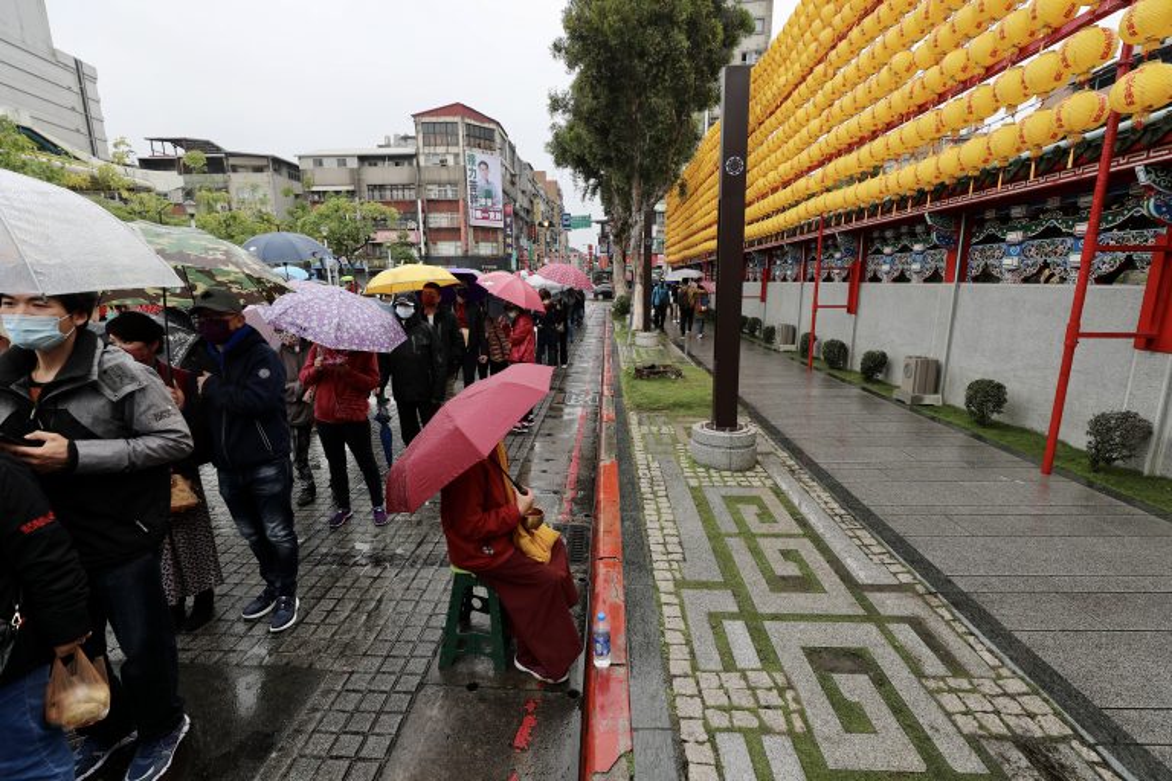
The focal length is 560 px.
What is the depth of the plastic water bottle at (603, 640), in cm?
329.5
